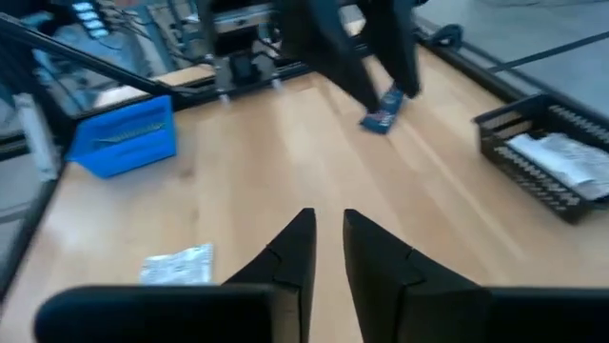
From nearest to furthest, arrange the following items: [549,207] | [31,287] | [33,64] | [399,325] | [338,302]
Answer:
[399,325] → [338,302] → [549,207] → [31,287] → [33,64]

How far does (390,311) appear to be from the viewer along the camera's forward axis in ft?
0.216

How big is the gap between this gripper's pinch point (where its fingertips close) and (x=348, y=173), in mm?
313

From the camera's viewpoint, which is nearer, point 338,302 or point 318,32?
point 318,32

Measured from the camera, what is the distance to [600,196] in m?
0.309

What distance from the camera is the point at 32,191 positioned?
1.674 feet

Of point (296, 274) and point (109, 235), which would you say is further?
point (109, 235)

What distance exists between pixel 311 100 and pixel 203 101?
0.223 meters

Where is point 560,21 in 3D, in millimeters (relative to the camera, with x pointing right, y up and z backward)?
(1956, 1122, -2328)

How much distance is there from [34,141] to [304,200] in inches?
19.22

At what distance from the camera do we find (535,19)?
242.6 centimetres

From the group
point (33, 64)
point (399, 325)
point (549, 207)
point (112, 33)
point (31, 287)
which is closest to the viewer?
point (399, 325)

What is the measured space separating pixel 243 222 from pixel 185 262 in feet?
0.265

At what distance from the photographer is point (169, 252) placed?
375 mm

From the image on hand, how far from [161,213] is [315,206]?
0.701 ft

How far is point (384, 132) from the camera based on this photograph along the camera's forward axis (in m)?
0.461

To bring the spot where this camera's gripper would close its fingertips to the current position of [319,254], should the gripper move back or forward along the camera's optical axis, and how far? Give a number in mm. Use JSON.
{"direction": "forward", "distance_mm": 230}

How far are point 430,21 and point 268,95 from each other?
2712 mm

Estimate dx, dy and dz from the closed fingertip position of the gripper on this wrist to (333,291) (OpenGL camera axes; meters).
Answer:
(0.020, -0.103, -0.199)

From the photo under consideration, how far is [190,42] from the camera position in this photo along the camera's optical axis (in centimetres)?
288.1

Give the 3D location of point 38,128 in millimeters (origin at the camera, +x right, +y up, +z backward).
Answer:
(-458, 72, -530)

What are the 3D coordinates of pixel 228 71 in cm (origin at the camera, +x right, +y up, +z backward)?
(-15.3, 20.1, -63.6)

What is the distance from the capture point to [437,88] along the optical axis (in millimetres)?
522

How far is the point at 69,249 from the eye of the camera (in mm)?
407

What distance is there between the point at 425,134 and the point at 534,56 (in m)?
2.256

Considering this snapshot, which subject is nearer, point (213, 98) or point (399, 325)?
point (399, 325)

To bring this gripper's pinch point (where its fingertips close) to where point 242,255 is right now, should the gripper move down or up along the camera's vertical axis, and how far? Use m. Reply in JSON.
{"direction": "down", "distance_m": 0.080}
